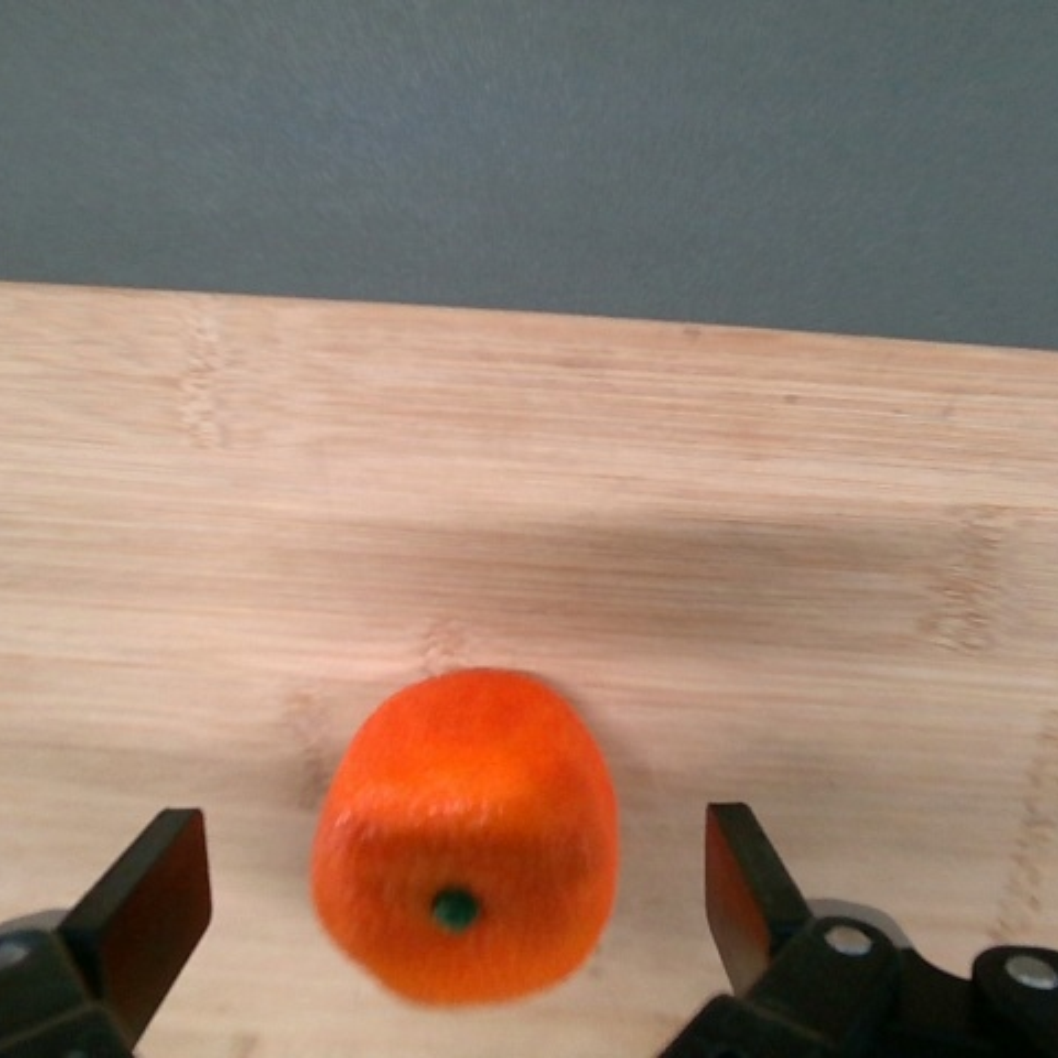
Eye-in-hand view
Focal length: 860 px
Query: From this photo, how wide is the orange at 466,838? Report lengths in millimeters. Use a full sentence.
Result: A grasp on the orange at 466,838 requires a jaw opening of about 64 millimeters.
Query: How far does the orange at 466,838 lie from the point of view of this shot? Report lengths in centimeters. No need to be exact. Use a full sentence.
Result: From the viewpoint of this photo, the orange at 466,838 is 16 centimeters away.
